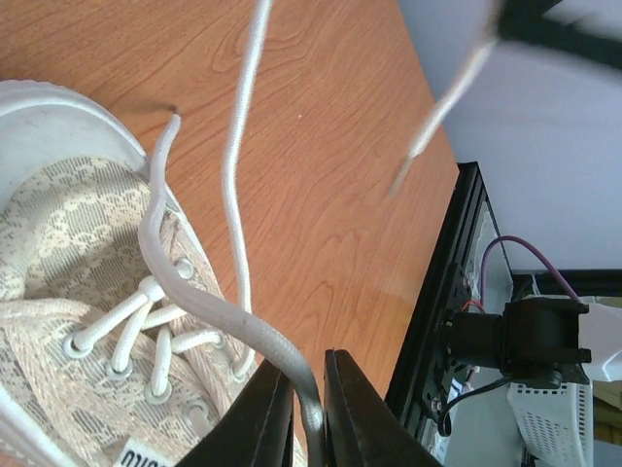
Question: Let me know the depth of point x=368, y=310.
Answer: The camera is 0.355 meters from point x=368, y=310.

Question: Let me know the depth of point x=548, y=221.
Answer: The camera is 0.659 meters from point x=548, y=221.

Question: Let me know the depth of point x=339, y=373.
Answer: The camera is 0.078 meters from point x=339, y=373.

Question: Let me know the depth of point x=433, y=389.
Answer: The camera is 0.426 meters from point x=433, y=389.

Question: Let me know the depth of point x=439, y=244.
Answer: The camera is 0.522 meters from point x=439, y=244.

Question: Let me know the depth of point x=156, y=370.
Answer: The camera is 0.133 meters from point x=156, y=370.

